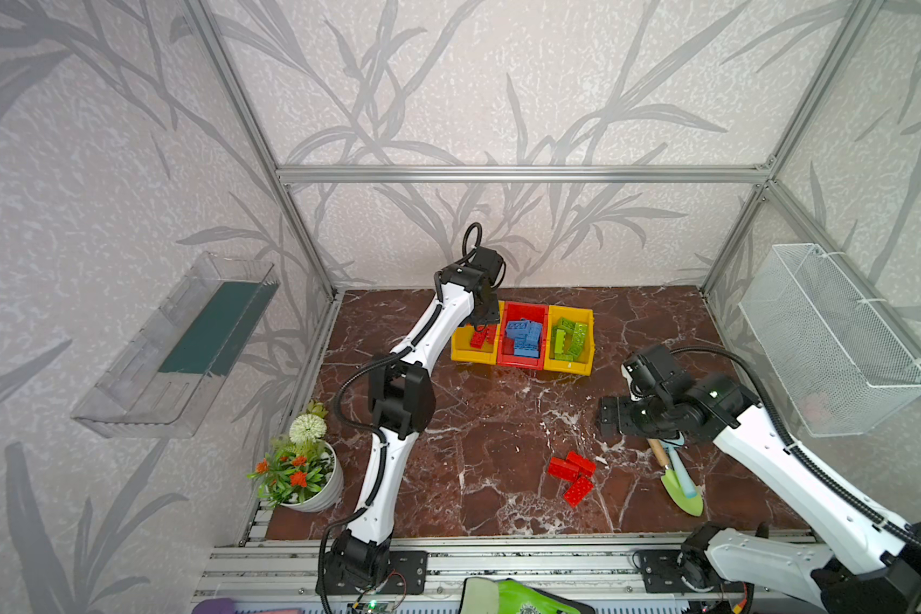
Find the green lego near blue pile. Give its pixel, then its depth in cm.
(579, 334), 109.0 cm
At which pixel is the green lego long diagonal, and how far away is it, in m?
(559, 341), 1.048 m
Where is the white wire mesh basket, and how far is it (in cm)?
(837, 365), 65.0 cm
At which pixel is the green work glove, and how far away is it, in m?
(507, 612), 0.702 m
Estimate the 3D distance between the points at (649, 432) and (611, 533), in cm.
29.9
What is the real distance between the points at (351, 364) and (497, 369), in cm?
39.2
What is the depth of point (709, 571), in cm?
64.6
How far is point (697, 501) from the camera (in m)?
0.832
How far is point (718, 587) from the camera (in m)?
0.730
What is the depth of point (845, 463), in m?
0.785
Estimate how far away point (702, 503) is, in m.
0.830
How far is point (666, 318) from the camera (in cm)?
116.4
